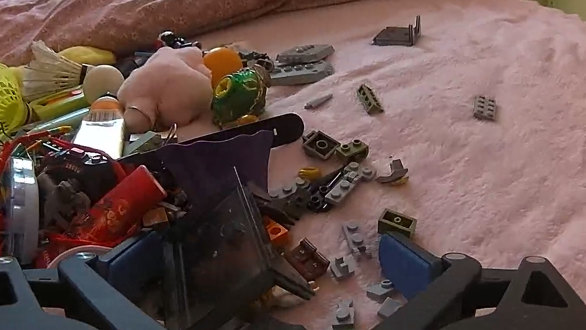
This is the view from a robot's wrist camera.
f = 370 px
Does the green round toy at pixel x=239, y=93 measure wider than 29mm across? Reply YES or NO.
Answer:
YES.
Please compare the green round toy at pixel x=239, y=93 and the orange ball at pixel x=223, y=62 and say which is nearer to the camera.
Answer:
The green round toy is nearer the lens.
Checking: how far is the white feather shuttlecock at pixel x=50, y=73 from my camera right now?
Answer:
Depth: 32.5cm.
